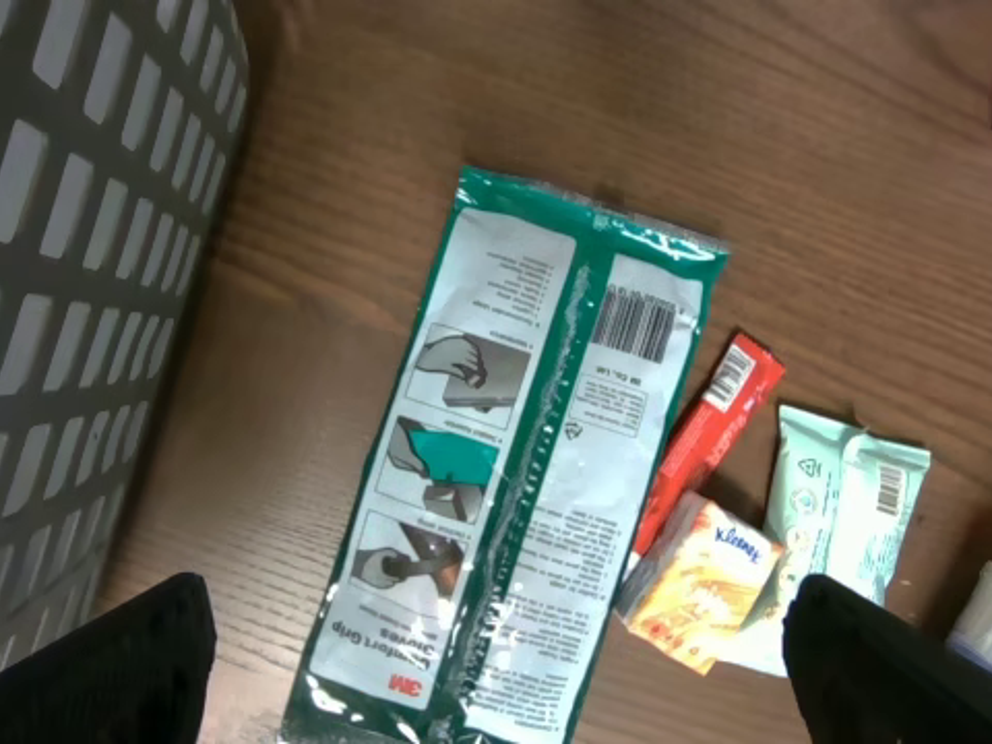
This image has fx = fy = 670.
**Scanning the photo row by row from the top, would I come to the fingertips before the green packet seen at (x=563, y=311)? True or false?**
False.

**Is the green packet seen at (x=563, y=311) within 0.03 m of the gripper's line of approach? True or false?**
false

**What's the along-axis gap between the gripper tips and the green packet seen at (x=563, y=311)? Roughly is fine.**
Close to 23 cm.

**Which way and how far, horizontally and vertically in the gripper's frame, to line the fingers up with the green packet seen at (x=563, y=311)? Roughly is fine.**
You'd move 3 cm to the right and 4 cm down.

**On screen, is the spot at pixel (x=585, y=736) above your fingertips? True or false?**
False.

